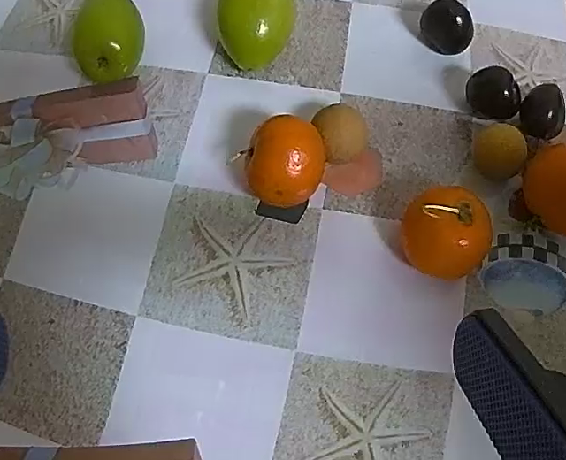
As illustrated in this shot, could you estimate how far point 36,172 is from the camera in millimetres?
242

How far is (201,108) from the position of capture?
0.255 meters

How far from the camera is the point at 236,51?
24.3 cm

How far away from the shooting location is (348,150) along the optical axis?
0.758 feet

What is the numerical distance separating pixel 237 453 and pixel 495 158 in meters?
0.163

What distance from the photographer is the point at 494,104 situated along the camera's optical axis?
23.4 cm

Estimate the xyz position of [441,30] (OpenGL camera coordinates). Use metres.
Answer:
(0.081, 0.097, -0.251)

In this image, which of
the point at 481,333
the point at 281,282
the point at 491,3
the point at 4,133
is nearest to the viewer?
the point at 481,333

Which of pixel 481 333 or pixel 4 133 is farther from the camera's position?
pixel 4 133

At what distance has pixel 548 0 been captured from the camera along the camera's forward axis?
280 mm

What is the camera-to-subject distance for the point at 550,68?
0.264 meters

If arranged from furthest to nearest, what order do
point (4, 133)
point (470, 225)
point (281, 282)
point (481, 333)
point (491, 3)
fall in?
1. point (491, 3)
2. point (4, 133)
3. point (281, 282)
4. point (470, 225)
5. point (481, 333)

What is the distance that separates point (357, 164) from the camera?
0.244 meters

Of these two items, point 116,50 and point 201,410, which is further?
point 116,50

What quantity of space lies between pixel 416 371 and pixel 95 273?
5.53 inches

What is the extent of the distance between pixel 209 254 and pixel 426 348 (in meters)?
0.099

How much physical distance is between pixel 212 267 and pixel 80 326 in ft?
0.204

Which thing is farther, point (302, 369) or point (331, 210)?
point (331, 210)

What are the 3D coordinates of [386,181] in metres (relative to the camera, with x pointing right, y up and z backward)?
(0.047, 0.021, -0.241)

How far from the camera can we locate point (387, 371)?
21.3 cm

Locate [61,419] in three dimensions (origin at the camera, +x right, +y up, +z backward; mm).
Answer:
(-88, -81, -202)

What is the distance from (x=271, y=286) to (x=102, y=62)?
0.429 ft

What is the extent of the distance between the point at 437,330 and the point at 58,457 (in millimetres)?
162
